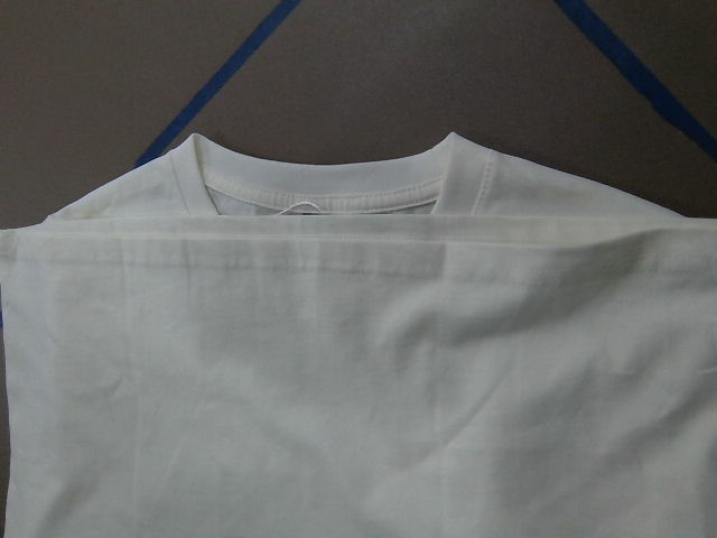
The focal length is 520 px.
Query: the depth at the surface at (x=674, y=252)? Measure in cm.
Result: 24.3 centimeters
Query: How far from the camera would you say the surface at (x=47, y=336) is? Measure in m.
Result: 0.377 meters
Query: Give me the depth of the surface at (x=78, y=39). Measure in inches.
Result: 14.4 inches
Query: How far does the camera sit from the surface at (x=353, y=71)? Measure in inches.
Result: 11.7 inches
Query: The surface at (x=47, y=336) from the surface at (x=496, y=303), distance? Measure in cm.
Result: 31.9 centimeters
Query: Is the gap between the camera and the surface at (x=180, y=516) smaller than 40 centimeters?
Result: Yes
